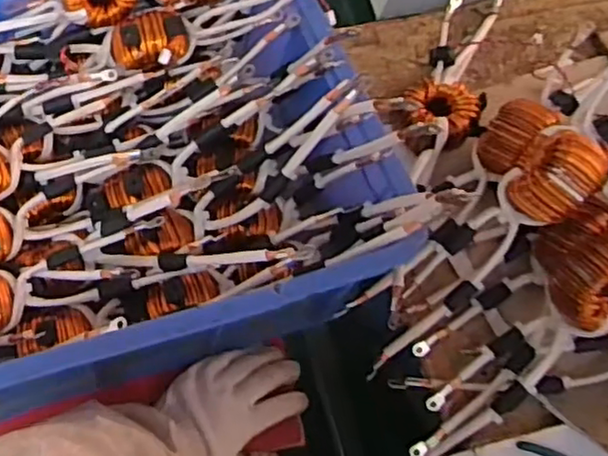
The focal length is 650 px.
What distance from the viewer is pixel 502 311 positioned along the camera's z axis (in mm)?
695

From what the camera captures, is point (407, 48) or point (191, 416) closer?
point (191, 416)

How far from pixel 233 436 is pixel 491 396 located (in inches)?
9.08

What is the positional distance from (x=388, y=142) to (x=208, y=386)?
0.930ft

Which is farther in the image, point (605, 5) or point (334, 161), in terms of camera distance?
point (605, 5)

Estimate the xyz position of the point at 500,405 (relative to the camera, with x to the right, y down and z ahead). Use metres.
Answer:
(0.158, 0.149, 0.623)

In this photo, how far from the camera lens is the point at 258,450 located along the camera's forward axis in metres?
0.650

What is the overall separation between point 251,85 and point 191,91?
69mm

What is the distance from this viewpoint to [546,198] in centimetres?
62.0

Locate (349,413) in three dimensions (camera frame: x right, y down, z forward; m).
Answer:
(0.065, 0.314, 1.192)

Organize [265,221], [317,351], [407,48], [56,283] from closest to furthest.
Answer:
[56,283] < [265,221] < [407,48] < [317,351]

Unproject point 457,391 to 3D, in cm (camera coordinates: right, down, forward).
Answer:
(13.1, 14.6, 65.7)

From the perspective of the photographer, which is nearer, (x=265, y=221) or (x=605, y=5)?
(x=265, y=221)

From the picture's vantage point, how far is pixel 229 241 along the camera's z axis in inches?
25.79

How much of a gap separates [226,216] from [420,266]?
193 mm

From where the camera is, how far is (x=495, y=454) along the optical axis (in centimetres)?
61.3

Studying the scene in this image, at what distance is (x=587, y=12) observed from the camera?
0.853 metres

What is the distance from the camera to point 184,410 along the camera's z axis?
0.614 m

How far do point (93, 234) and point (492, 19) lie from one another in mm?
533

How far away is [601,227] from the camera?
64.1 cm

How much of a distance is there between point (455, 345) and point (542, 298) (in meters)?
0.088

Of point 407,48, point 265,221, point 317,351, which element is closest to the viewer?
point 265,221

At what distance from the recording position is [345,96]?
59.8 centimetres
